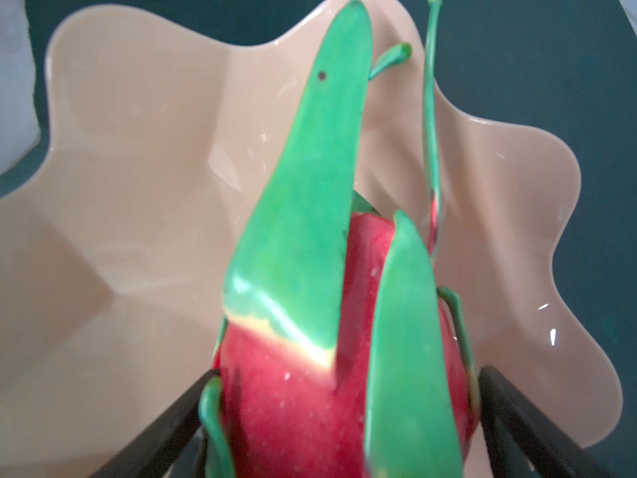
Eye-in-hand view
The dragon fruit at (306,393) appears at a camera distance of 0.068 meters.
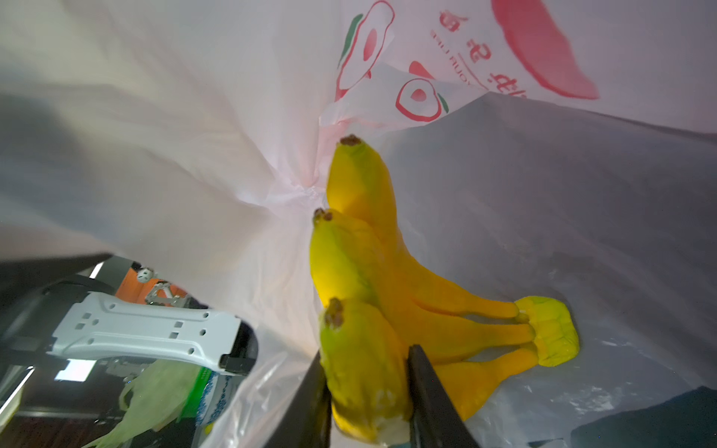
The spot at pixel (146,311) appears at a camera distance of 0.266 meters.
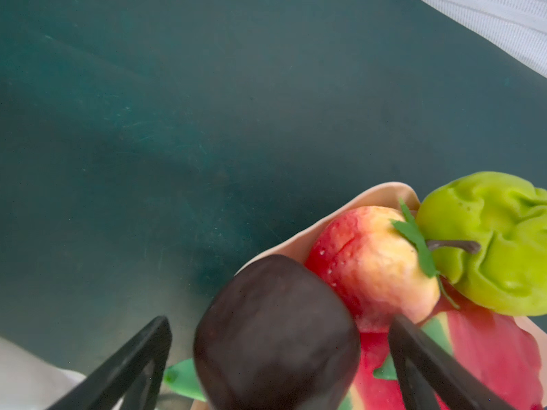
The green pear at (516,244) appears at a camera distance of 0.096 meters.
